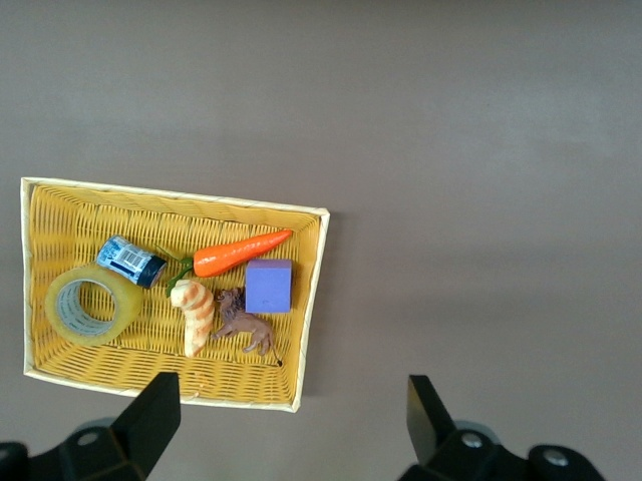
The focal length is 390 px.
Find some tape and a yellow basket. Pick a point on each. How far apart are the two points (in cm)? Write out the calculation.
Tape: at (70, 320), depth ≈ 54.3 cm
Yellow basket: at (70, 217), depth ≈ 54.6 cm
Gap in the image plane ≈ 14.5 cm
Depth gap = 54.6 - 54.3 = 0.3 cm
Distance = sqrt(gap in the image plane^2 + depth gap^2) = sqrt(14.5^2 + 0.3^2) = 14.5 cm
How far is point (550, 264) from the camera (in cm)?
59.0
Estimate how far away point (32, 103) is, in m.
0.525
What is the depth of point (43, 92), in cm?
52.3
